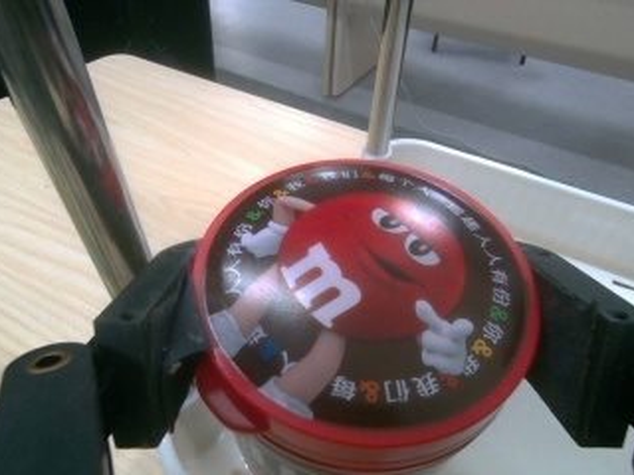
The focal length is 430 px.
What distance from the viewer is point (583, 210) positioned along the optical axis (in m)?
0.228

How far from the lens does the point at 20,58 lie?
0.062 metres

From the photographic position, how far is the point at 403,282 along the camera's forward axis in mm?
80

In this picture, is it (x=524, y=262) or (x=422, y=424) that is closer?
(x=422, y=424)

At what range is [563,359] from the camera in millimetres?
77

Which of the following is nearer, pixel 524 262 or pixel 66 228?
pixel 524 262

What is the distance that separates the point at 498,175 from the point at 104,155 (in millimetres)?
215

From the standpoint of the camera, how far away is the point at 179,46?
1233mm

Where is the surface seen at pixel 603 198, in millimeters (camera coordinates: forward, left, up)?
(221, -147, 20)

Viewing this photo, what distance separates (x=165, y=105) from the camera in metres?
0.421

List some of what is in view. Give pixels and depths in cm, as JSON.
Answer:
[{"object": "red-lidded tin", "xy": [367, 305], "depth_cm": 7.7}]

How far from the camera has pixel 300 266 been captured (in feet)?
0.268

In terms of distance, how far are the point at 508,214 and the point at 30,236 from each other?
309 millimetres

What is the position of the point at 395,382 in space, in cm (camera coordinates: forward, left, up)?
(6.9, -1.2, -2.3)

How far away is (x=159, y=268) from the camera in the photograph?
81 millimetres

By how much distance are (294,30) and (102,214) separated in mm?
2373

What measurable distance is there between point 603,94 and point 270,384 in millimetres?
2322

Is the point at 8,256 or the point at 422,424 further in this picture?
the point at 8,256
